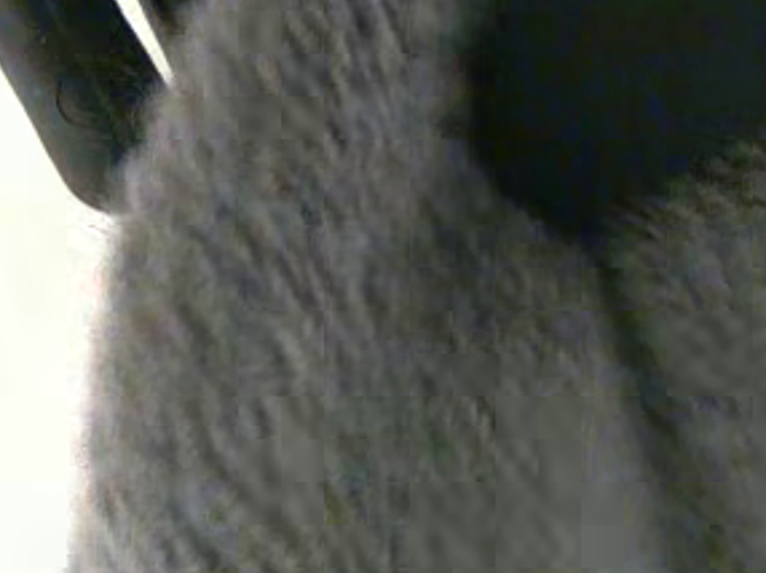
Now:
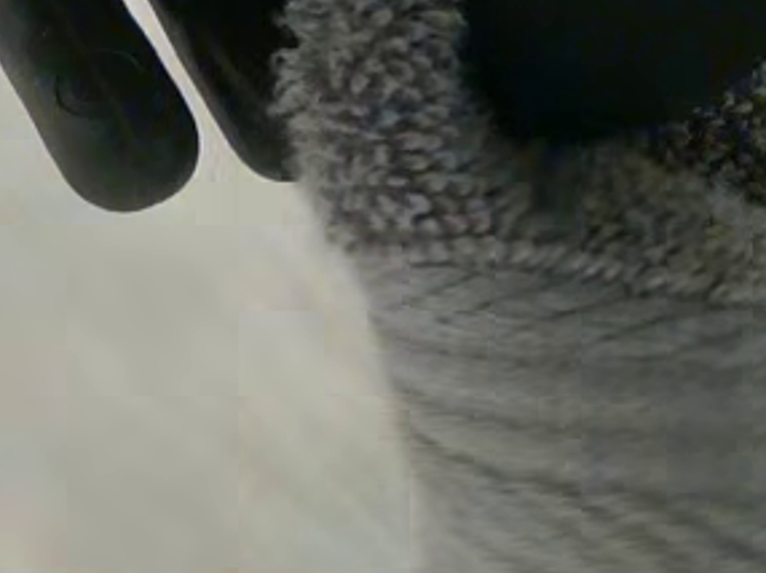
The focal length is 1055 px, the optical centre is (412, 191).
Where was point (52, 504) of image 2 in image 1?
out of view
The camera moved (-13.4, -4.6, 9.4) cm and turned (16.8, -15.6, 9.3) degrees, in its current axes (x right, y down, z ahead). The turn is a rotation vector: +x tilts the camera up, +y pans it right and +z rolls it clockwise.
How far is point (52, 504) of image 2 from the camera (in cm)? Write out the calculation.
Same point in image 1: out of view, so can't triangulate
Estimated depth ~ 48.3 cm
